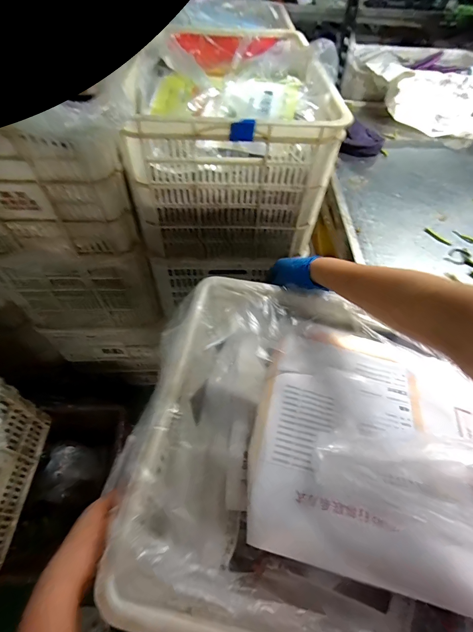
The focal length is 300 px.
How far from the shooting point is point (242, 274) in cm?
81.7

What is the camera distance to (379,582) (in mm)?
282

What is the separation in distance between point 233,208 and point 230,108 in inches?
8.23

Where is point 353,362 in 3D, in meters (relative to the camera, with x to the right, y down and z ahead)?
(0.168, 0.066, 0.437)

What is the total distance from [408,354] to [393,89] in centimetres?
110.5

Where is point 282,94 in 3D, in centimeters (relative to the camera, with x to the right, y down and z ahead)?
(10.1, -48.0, 66.1)

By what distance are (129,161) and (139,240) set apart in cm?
21.8

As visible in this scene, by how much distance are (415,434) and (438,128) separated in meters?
1.249

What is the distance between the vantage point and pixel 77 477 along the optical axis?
3.273 feet

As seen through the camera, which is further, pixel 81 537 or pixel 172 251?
pixel 172 251

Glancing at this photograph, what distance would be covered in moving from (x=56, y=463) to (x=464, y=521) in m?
1.094

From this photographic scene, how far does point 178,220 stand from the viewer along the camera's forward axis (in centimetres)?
67.2

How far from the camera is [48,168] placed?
1.842 feet

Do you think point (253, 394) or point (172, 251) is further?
point (172, 251)

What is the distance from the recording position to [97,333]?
1.034 metres

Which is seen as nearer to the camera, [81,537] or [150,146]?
[81,537]

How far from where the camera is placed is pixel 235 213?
2.190ft

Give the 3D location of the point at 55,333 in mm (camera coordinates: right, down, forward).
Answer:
(-604, 58, 1017)

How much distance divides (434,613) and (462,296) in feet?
0.940

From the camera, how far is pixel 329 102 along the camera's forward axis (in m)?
0.604

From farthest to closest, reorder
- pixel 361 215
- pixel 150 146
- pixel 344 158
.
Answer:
pixel 344 158, pixel 361 215, pixel 150 146

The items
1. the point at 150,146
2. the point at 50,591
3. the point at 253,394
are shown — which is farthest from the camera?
the point at 150,146

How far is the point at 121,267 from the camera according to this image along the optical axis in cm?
75.8
